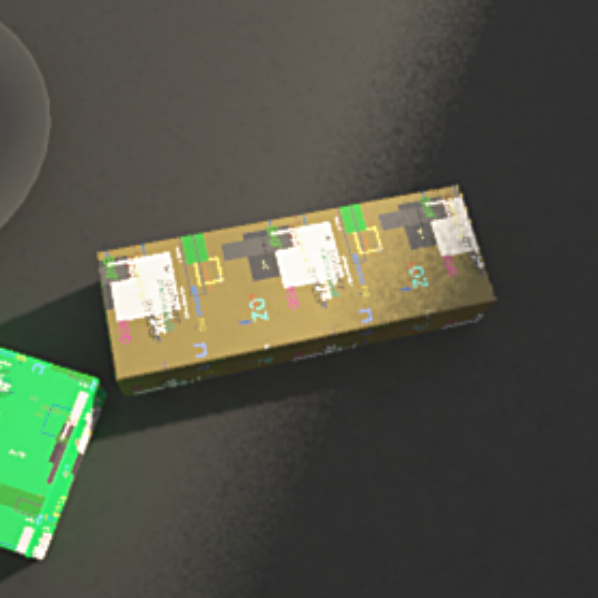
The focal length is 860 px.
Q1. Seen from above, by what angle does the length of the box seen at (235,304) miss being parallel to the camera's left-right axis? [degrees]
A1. approximately 13°

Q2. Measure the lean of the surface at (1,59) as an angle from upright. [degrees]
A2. approximately 68°

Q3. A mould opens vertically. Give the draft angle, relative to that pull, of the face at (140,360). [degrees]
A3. approximately 89°

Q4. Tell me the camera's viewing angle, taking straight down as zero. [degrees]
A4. approximately 19°

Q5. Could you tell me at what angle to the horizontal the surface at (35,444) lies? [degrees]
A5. approximately 0°

